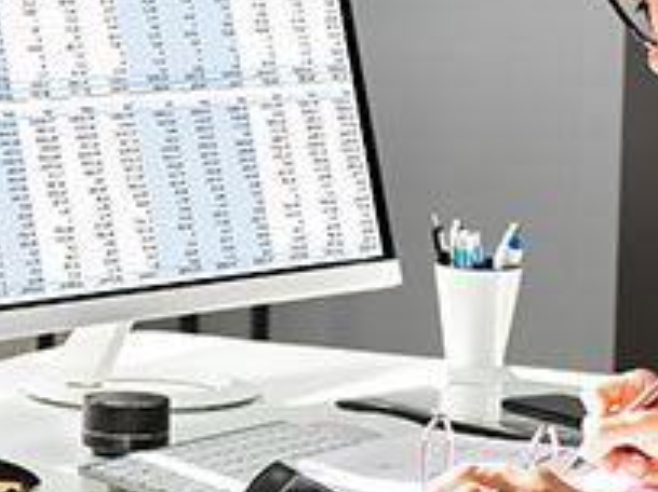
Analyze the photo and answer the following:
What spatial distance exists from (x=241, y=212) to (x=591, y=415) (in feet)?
1.37

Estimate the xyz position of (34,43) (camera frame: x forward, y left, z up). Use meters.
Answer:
(2.19, 0.24, 0.17)

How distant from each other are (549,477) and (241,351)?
986 millimetres

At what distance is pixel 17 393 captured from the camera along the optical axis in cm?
239

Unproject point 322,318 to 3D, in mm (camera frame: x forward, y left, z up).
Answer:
(3774, 10, -104)

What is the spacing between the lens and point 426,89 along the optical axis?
363 cm

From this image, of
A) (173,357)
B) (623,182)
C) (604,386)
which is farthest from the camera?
(623,182)

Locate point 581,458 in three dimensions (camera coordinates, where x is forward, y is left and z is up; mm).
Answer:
(2103, -198, -167)

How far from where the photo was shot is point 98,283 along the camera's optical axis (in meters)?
2.22

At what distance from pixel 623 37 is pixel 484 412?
3.75ft

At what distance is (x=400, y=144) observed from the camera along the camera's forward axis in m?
3.67

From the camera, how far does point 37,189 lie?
7.14 ft

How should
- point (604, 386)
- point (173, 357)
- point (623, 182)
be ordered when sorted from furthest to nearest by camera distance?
point (623, 182) > point (173, 357) > point (604, 386)

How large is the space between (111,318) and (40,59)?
23 centimetres

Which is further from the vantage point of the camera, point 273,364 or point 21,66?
point 273,364

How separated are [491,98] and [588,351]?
0.36 meters

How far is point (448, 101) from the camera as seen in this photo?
361 centimetres

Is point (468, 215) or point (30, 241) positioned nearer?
point (30, 241)

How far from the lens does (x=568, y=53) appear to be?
349cm

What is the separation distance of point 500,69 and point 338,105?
1.14 m

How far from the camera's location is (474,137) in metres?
3.60

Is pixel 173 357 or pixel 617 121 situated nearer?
pixel 173 357

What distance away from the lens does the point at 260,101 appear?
7.77 feet
